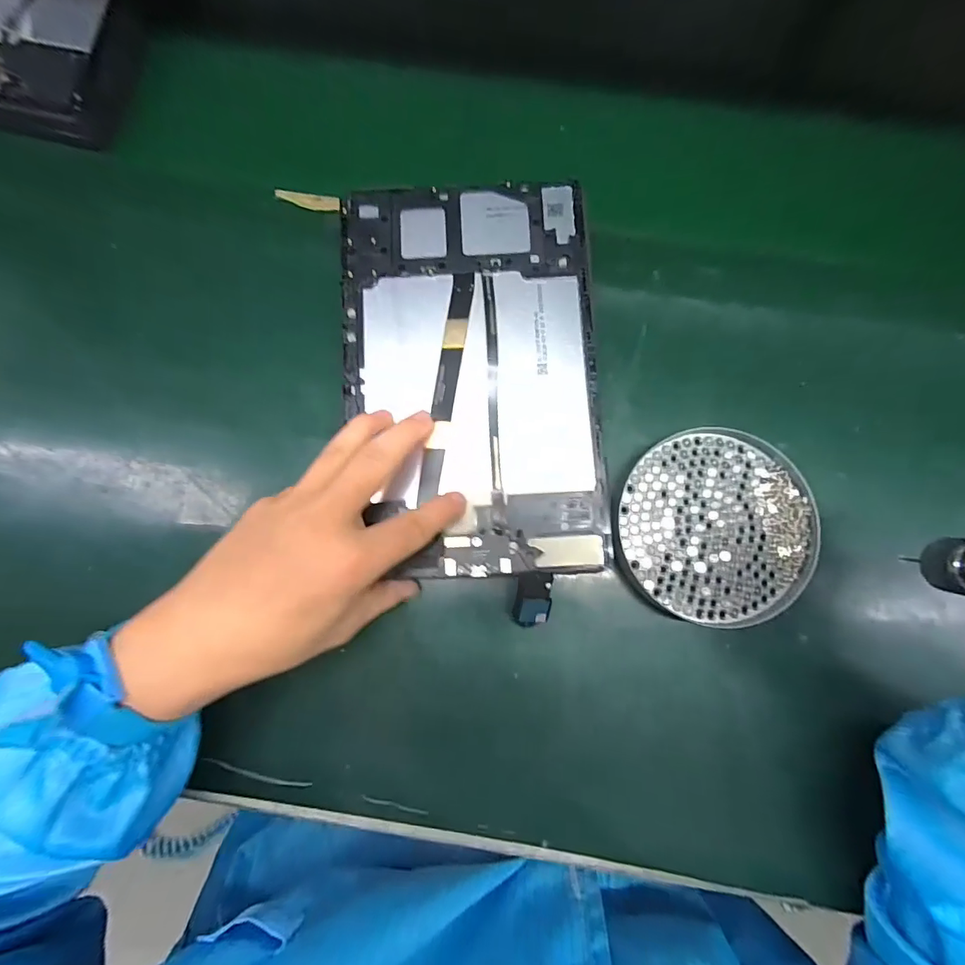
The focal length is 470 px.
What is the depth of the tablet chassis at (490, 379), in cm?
27.9
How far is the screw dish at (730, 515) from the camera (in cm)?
28.3
